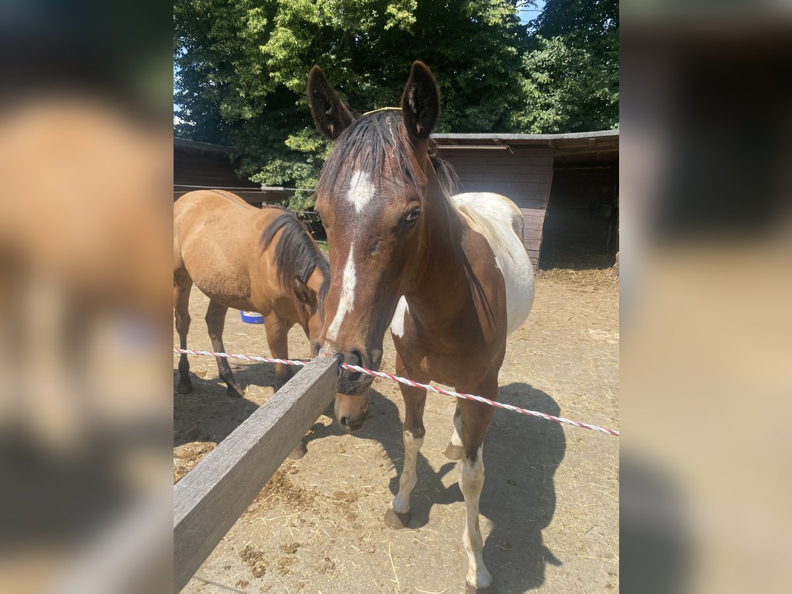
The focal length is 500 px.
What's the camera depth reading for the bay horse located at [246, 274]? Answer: ~2.56 m
